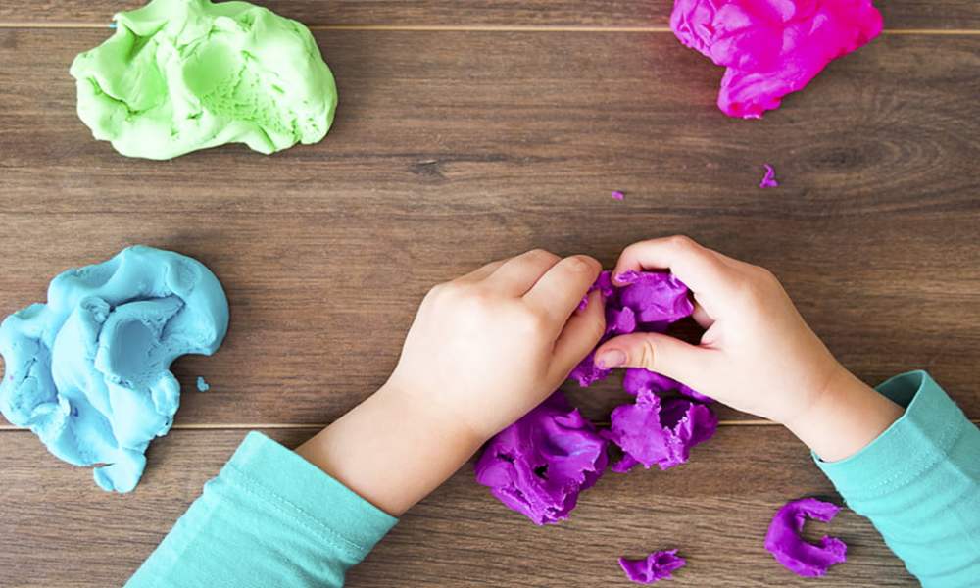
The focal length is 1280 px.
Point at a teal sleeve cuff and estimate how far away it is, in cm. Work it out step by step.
Position in the image: (307, 494)
Opposite edges: (236, 451), (381, 537)
Apparent size = √((381 − 236)² + (537 − 451)²) = 169 px
Physical size ≈ 6.8 cm
Distance from the camera = focal length × physical size ÷ apparent size = 1280 × 6.8 ÷ 169 = 51.5 cm
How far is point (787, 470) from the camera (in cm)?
56.2
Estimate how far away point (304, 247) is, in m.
0.56
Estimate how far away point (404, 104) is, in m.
0.57
